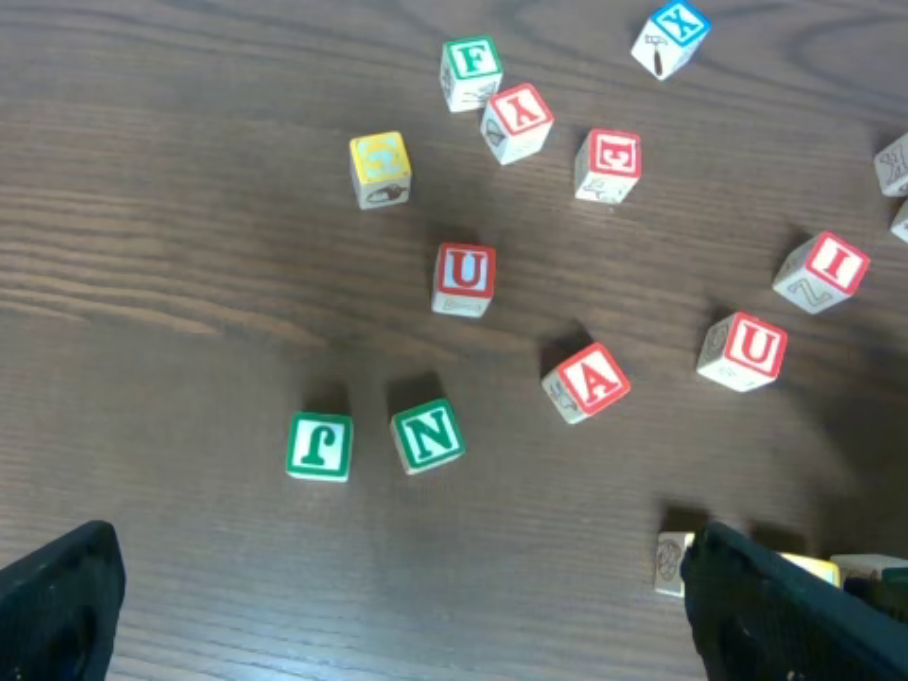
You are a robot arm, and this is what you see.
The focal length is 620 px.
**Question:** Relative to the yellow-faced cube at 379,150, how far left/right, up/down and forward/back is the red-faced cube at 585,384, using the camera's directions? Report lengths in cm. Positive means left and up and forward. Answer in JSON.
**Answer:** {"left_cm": -11, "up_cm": -13, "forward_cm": -3}

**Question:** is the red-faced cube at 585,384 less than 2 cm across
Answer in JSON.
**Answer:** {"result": false}

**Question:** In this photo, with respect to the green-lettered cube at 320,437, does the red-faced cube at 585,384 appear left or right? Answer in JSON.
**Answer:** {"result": "right"}

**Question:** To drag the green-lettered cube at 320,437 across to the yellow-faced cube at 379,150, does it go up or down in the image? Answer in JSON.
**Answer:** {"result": "up"}

